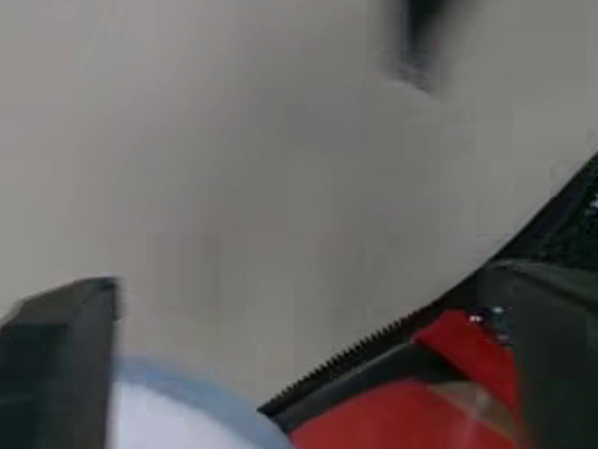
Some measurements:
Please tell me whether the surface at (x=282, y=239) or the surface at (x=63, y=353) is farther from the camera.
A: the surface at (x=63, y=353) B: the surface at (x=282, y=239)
B: the surface at (x=282, y=239)

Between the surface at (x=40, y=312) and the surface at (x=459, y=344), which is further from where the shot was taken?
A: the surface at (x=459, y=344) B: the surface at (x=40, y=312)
A: the surface at (x=459, y=344)

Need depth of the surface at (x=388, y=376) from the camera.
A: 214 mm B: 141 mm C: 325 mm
A: 214 mm

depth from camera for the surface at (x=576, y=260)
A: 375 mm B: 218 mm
B: 218 mm

